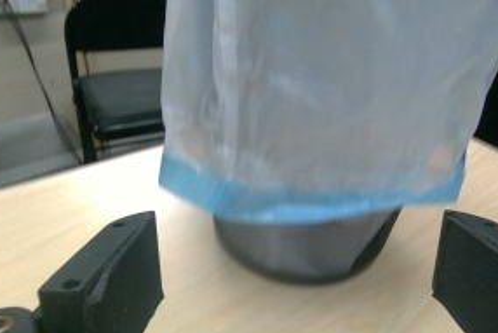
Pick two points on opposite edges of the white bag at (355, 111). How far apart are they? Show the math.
True size ≈ 20.3 cm
Edges: (164, 111), (479, 111)
Apparent size = 479 - 164 = 315 px
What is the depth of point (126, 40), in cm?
95.1
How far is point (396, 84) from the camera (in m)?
0.211
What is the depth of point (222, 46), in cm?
21.2
